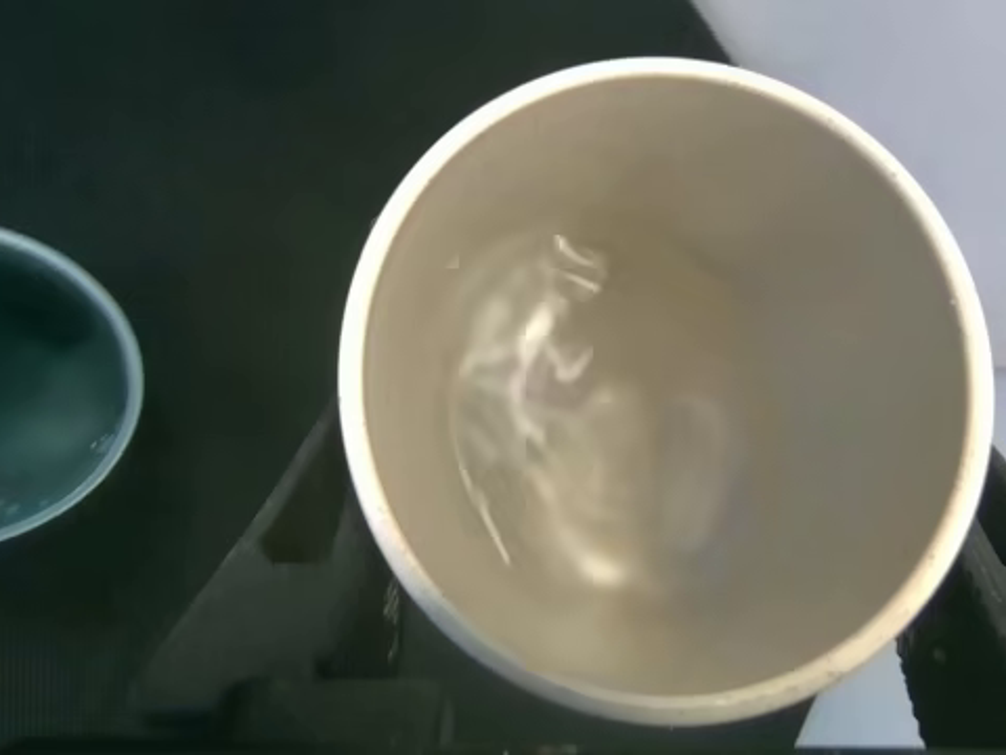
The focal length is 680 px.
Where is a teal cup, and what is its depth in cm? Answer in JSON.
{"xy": [32, 355], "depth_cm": 22.3}
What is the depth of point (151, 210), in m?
0.250
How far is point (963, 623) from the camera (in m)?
0.075
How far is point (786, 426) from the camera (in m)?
0.111
